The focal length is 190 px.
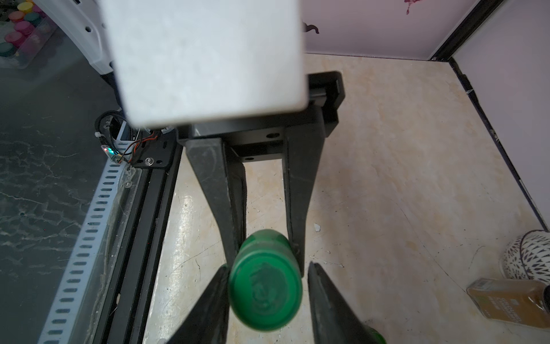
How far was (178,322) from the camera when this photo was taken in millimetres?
274

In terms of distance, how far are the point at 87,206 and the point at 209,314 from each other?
0.389m

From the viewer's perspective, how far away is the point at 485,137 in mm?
455

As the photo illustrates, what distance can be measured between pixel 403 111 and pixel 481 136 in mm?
185

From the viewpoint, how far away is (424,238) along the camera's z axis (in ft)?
1.139

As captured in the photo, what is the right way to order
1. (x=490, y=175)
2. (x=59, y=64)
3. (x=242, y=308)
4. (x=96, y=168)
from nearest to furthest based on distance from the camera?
(x=242, y=308)
(x=96, y=168)
(x=490, y=175)
(x=59, y=64)

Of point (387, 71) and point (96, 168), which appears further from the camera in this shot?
point (387, 71)

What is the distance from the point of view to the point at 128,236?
316 mm

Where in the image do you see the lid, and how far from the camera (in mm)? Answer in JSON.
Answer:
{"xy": [264, 294], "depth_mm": 82}

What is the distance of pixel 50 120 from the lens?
393 mm

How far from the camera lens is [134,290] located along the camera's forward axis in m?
0.287

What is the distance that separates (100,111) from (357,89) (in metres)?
0.599

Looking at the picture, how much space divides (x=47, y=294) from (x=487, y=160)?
2.748 ft

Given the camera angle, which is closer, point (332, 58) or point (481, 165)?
point (481, 165)

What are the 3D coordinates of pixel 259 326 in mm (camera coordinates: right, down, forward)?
(-4, 64, 82)

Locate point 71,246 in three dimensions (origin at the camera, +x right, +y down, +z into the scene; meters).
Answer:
(-0.308, 0.119, 0.302)

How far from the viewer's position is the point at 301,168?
0.095 metres

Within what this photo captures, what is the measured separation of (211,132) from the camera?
9.4 cm
